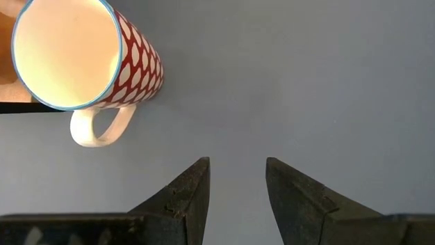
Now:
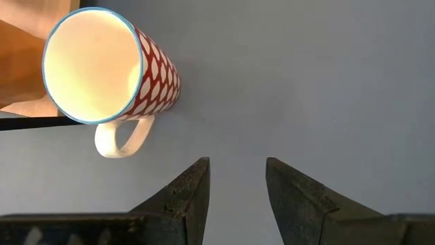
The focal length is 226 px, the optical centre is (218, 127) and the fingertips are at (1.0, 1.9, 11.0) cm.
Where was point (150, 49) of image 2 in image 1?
[131, 34]
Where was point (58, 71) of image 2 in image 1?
[30, 53]
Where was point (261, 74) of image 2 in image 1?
[248, 68]
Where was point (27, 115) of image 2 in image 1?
out of view
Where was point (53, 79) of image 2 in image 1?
[24, 61]
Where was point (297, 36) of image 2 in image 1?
[285, 31]
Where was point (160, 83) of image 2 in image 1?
[142, 71]
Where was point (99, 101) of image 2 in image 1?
[76, 87]
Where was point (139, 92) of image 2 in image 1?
[118, 78]
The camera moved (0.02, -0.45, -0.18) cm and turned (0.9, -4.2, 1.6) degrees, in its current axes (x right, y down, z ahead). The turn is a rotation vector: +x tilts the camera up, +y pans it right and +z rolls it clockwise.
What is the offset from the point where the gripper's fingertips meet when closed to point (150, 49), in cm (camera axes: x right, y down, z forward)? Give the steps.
Same point in image 1: (131, 34)
Lens distortion: small
With the camera's turn undone = (131, 34) rotated by (-0.9, 4.2, -1.6) degrees = (148, 43)
Parallax in y = 43 − 49 = -6 px, too small to triangulate
Depth by eye ≈ 15.5 cm
Right of the camera = (x − centre x) × depth ÷ focal length = (150 − 218) × 15.5 ÷ 226 = -4.7 cm
Down from the camera = (y − centre y) × depth ÷ focal length = (49 − 127) × 15.5 ÷ 226 = -5.3 cm
Offset = (right, down, depth) − fingertips = (-4.7, -5.3, 15.5) − (1.0, 1.9, 11.0) = (-5.7, -7.2, 4.5) cm
Between the fingers? no
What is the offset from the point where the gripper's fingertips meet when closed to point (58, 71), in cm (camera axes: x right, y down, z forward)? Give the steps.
Same point in image 1: (30, 53)
Lens distortion: small
With the camera's turn undone = (30, 53) rotated by (-0.9, 4.2, -1.6) degrees = (55, 66)
Parallax in y = 66 − 71 = -5 px, too small to triangulate
Depth by eye ≈ 15.4 cm
Right of the camera = (x − centre x) × depth ÷ focal length = (58 − 218) × 15.4 ÷ 226 = -10.9 cm
Down from the camera = (y − centre y) × depth ÷ focal length = (71 − 127) × 15.4 ÷ 226 = -3.8 cm
Offset = (right, down, depth) − fingertips = (-10.9, -3.8, 15.4) − (1.0, 1.9, 11.0) = (-11.9, -5.7, 4.4) cm
Between the fingers? no
